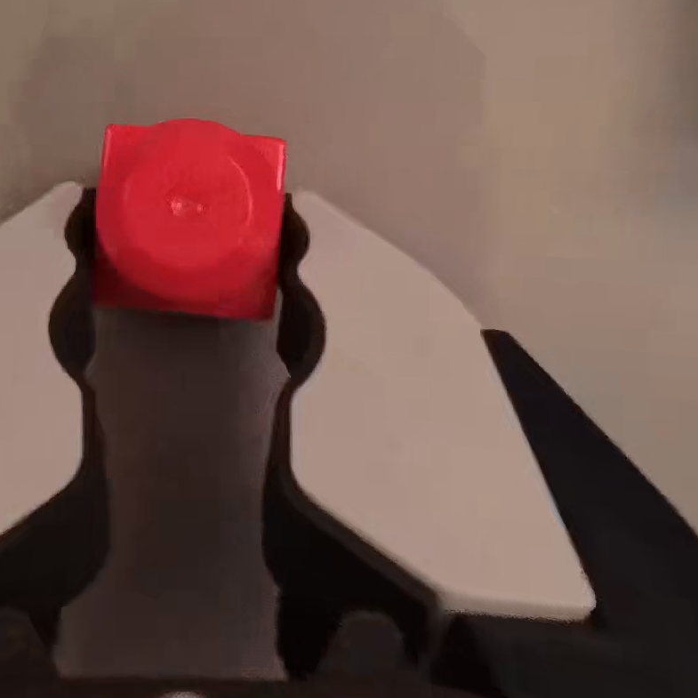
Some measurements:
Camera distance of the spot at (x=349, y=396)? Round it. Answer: 9cm
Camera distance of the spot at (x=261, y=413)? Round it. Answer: 16cm
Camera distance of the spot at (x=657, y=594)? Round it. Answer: 8cm
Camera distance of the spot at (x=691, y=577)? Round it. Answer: 8cm
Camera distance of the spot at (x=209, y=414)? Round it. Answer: 16cm
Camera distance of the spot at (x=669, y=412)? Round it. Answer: 18cm
